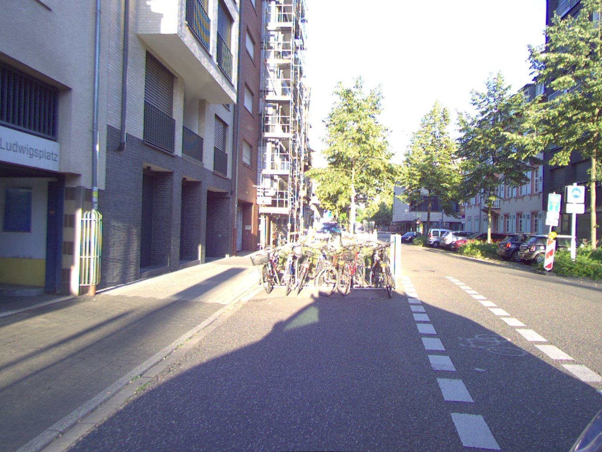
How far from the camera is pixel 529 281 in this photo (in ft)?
33.6

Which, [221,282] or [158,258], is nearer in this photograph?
[221,282]

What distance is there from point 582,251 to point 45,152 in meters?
17.0

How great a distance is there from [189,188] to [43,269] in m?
6.34

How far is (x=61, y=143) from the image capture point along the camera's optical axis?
699 cm

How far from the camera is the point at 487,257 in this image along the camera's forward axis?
68.4 ft

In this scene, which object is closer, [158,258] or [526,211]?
[158,258]

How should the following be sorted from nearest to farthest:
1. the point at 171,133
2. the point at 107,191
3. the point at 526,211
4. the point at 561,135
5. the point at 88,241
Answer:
the point at 88,241
the point at 107,191
the point at 171,133
the point at 561,135
the point at 526,211

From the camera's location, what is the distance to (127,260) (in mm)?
8920

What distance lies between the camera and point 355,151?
1250 cm

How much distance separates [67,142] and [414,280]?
28.6 ft

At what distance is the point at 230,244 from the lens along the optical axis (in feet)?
55.9

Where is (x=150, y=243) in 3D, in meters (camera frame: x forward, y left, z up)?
(11.21, 4.42, -0.48)

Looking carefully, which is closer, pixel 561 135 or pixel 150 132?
pixel 150 132

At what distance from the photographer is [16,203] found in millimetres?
7710

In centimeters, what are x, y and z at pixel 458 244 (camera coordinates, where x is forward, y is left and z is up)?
(2718, -1168, -131)

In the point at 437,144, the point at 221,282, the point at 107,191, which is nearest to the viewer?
the point at 107,191

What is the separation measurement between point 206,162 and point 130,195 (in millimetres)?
5112

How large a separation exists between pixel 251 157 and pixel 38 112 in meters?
14.3

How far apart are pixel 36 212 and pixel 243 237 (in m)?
13.7

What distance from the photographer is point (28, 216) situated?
7718 mm

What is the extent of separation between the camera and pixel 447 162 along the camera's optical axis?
123 feet

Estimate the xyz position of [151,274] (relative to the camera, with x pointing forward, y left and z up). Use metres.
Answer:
(10.06, 3.94, -1.23)
